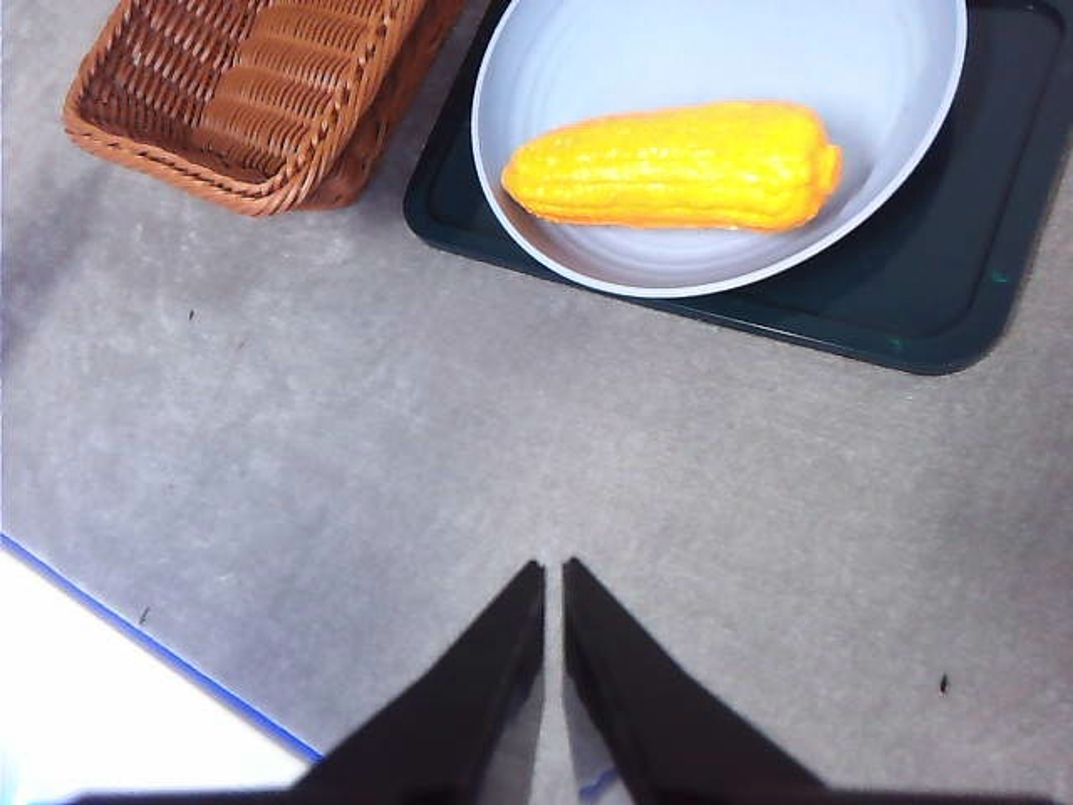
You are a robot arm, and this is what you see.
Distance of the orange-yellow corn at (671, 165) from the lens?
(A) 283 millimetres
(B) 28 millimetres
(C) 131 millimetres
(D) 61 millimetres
(A)
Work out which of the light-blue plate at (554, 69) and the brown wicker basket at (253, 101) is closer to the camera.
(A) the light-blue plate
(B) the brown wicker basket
(A)
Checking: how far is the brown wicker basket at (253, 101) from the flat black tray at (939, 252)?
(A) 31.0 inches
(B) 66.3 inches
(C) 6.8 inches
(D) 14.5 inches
(D)
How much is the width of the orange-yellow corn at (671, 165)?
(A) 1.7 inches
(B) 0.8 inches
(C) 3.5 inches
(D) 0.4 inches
(A)
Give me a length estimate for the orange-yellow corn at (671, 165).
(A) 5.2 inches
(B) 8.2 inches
(A)
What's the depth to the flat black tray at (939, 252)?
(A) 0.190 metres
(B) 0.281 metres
(B)
